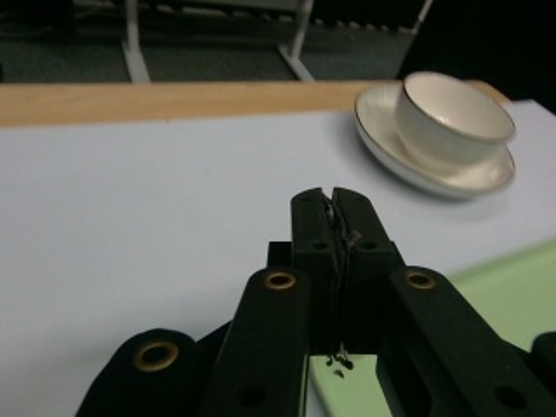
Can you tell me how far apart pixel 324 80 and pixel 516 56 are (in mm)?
869

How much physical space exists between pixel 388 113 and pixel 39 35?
1690mm

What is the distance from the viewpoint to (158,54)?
1.653 meters

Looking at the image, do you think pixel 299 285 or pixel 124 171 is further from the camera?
pixel 124 171

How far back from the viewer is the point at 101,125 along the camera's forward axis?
33.4 centimetres

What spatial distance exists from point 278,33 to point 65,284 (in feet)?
6.920

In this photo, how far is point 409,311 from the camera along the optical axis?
2.51 inches

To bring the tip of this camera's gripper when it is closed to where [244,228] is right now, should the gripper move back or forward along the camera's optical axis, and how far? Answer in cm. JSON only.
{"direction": "forward", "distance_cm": 17.6}

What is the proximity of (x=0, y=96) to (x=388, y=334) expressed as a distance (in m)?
0.418

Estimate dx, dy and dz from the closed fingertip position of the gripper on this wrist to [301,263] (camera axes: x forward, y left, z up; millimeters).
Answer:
(-31, 9, -4)

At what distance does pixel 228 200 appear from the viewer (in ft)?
1.004

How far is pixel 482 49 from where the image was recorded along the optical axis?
124.0cm

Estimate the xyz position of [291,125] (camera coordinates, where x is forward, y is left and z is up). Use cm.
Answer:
(39.9, -1.4, 8.7)

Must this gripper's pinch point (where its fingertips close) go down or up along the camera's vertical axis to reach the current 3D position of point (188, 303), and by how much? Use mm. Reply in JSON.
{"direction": "down", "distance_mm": 52}

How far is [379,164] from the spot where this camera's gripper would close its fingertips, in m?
0.295

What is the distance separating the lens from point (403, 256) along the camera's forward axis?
0.307 m

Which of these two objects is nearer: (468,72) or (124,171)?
(124,171)

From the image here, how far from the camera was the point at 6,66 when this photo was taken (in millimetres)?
1383

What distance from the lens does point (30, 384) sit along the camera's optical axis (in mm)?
191

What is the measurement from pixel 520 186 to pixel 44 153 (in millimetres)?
477

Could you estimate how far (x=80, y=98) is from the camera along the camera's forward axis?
15.09 inches

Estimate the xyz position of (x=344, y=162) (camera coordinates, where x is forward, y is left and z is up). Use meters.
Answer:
(0.377, -0.067, 0.046)

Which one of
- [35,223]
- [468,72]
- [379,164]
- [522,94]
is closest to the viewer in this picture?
[35,223]

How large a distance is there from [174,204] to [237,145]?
0.096 m

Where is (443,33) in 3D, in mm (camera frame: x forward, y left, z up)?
(1386, -623, 656)

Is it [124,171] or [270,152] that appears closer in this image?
[124,171]

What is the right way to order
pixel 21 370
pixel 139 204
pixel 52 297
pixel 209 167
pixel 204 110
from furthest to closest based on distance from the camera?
pixel 204 110
pixel 209 167
pixel 139 204
pixel 52 297
pixel 21 370
